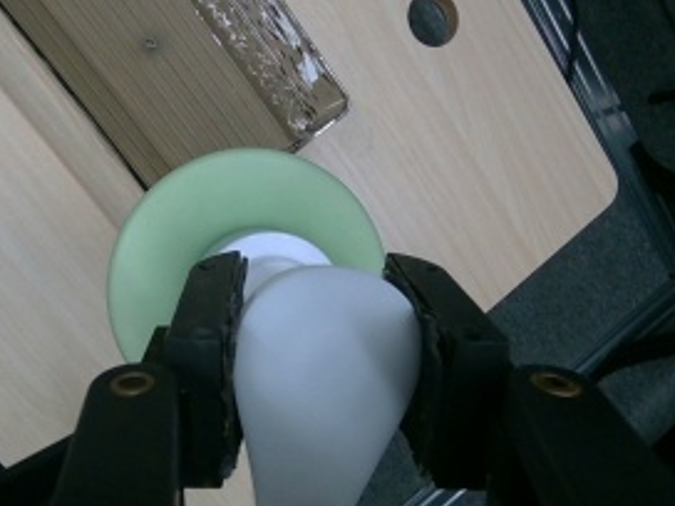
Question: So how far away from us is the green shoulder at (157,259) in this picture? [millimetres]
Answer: 155 mm.

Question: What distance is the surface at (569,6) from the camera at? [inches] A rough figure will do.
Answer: 52 in.

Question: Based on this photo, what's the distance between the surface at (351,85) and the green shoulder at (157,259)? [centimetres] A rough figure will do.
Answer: 35 cm.

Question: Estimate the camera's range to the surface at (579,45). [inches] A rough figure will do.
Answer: 53 in.

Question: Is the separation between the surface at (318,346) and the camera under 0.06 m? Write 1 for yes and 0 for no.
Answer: 0

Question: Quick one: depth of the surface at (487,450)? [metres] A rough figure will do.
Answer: 0.08 m.

